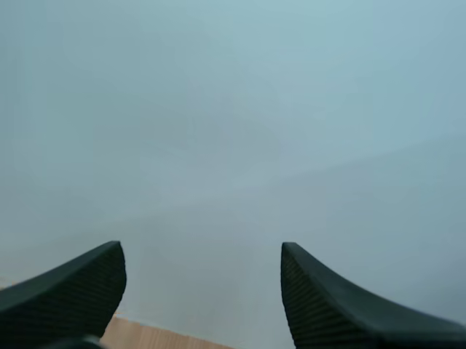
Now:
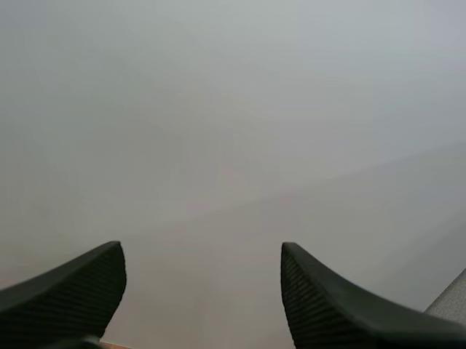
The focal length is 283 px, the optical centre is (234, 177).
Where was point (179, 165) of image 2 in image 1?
[213, 130]
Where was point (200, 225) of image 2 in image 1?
[239, 204]
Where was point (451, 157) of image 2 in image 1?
out of view
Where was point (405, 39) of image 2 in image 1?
out of view
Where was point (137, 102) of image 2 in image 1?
[157, 48]
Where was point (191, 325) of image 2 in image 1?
[229, 311]
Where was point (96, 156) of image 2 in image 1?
[113, 121]
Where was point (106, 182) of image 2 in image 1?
[128, 153]
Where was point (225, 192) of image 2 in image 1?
[271, 164]
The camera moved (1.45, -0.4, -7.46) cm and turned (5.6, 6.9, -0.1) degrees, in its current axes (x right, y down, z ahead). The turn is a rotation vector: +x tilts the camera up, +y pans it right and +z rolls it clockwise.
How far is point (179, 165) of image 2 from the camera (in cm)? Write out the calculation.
In image 1: (213, 130)
Lens distortion: small
Corrected for the turn = (213, 130) rotated by (-5.6, -6.9, 0.1) degrees = (179, 157)
Shift in y = 157 − 165 = -8 px, too small to triangulate
Depth ≈ 35.3 cm
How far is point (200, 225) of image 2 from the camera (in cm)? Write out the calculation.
In image 1: (239, 204)
Lens distortion: small
Corrected for the turn = (239, 204) rotated by (-5.6, -6.9, 0.1) degrees = (205, 232)
Shift in y = 232 − 225 = 7 px, too small to triangulate
Depth ≈ 39.6 cm
